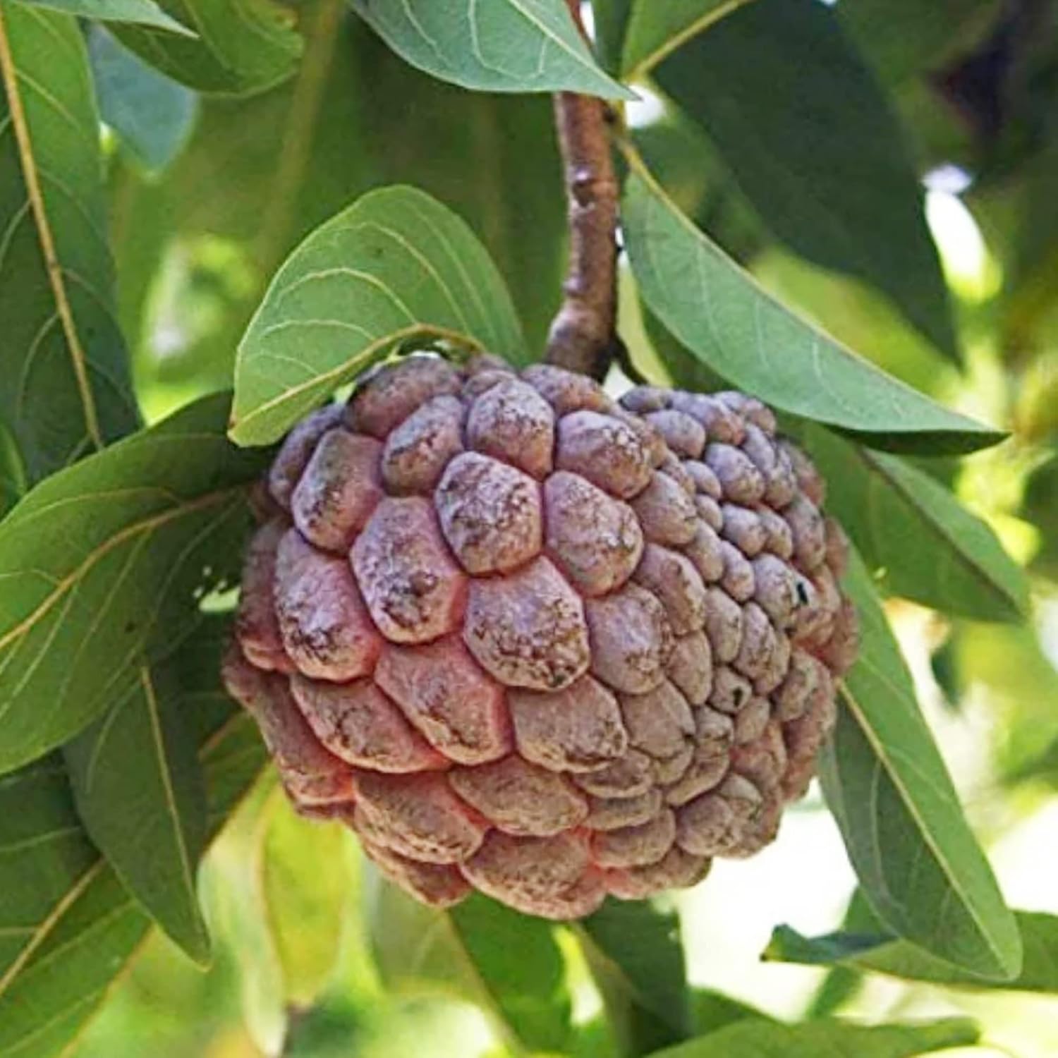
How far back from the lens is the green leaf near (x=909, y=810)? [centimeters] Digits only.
49
